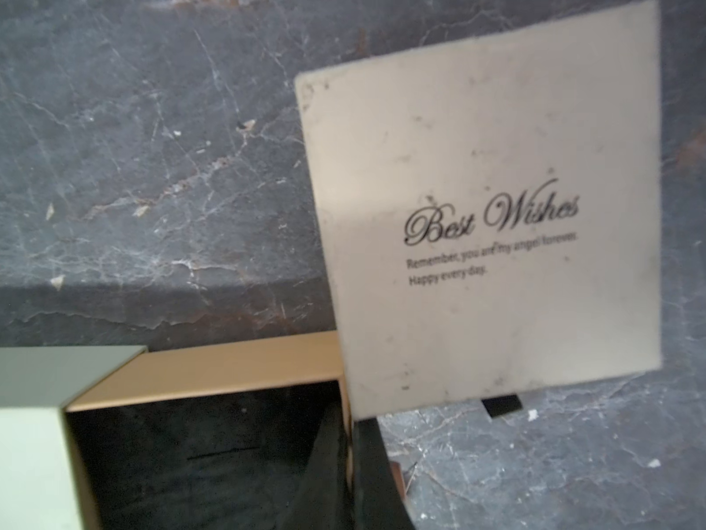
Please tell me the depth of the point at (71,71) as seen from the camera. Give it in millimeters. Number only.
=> 95
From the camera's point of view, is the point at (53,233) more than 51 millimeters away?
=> yes
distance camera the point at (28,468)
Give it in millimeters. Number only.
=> 80
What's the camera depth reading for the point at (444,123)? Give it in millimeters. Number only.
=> 66
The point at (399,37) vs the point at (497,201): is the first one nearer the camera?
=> no
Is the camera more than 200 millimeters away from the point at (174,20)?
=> no
